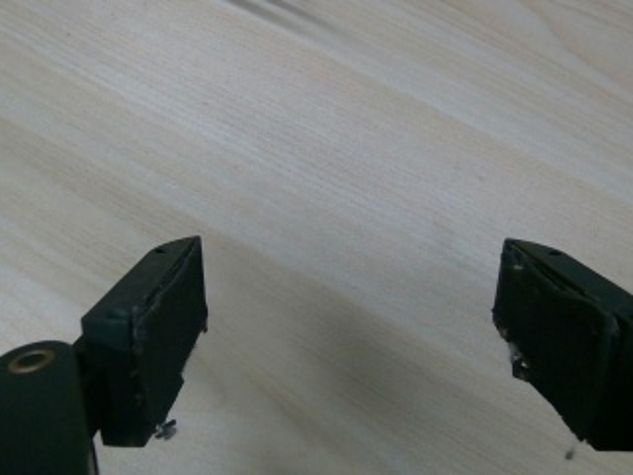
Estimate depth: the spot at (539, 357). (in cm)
8.3 cm.
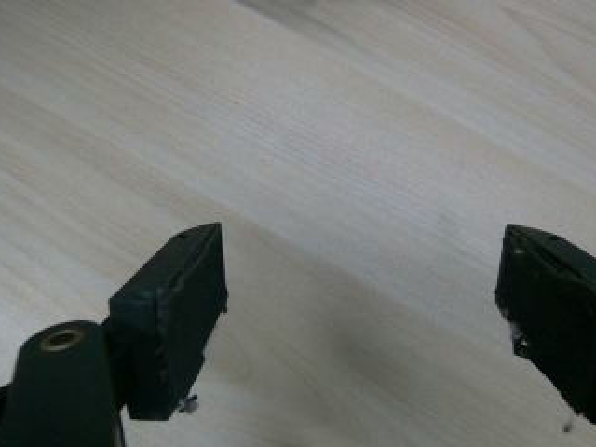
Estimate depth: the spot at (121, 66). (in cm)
17.2 cm.
